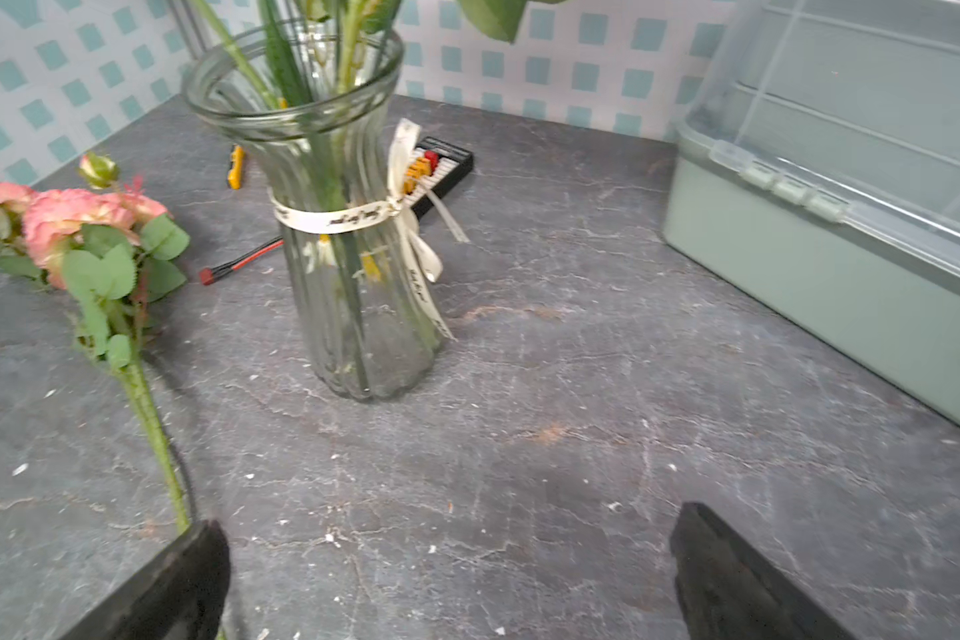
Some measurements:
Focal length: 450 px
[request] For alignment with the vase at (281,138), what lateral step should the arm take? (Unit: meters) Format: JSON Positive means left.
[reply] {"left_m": 0.071}
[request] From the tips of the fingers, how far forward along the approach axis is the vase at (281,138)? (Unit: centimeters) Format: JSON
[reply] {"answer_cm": 13.7}
